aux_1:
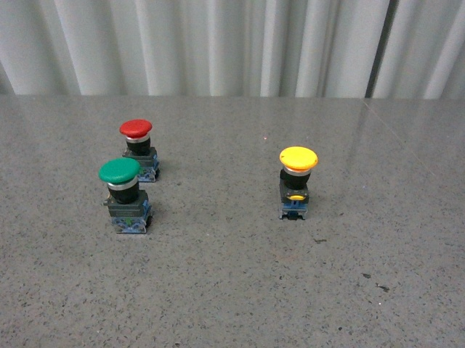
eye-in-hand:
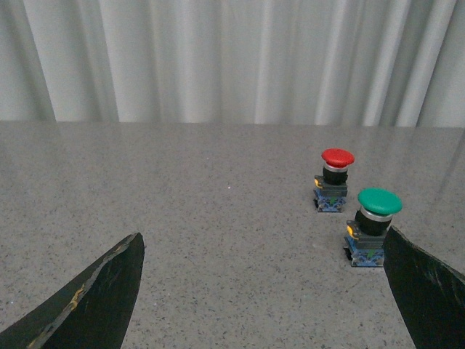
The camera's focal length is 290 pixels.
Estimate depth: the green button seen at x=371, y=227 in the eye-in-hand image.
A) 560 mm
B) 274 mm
B
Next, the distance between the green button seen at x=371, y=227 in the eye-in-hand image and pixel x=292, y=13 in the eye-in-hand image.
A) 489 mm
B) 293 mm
A
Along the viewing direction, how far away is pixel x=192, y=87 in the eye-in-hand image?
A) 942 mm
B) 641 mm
B
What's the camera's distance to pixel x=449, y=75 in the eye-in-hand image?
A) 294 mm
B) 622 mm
B
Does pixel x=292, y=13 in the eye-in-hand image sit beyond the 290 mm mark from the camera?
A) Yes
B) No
A
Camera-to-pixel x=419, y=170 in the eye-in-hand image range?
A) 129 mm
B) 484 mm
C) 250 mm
B
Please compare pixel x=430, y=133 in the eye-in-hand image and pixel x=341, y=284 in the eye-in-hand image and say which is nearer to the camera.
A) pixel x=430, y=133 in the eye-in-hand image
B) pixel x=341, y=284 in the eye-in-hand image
B
